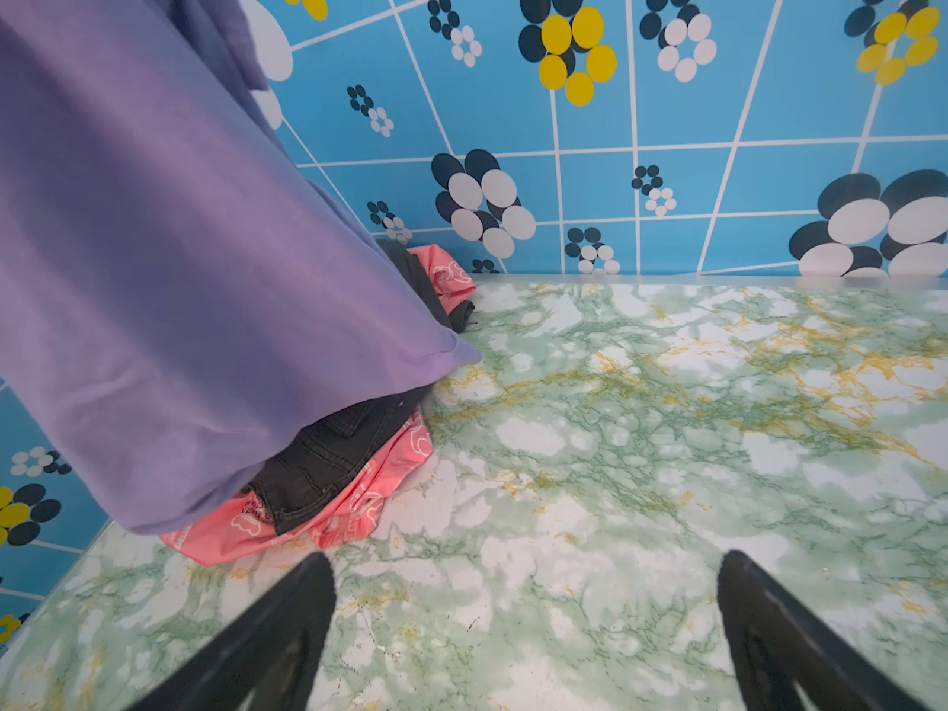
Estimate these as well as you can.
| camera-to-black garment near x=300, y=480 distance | 410 mm |
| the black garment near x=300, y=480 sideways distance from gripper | 224 mm left |
